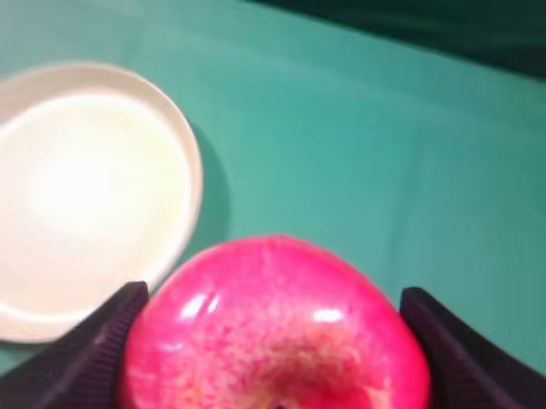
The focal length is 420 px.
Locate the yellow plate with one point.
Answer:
[90,196]

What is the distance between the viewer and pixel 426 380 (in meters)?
0.086

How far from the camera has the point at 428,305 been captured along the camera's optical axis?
0.103 meters

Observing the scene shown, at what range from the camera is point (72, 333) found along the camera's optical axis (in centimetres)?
8.9

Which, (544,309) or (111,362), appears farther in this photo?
(544,309)

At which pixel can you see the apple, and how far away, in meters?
(275,329), 0.082 meters

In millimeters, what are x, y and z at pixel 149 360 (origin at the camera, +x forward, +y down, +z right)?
(78, 30, -23)

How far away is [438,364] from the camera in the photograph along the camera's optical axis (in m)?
0.092

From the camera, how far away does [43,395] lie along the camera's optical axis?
68 millimetres

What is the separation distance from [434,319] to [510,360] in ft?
0.059

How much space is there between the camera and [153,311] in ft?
0.284

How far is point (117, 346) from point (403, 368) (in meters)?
0.061

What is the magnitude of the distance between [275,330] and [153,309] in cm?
2.5

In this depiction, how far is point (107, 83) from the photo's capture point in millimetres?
224

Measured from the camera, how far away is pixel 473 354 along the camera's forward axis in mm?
83

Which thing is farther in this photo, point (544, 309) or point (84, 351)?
point (544, 309)

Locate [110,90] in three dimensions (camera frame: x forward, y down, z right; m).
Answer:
(0.225, -0.057, -0.086)

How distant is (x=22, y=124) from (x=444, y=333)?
0.222 meters
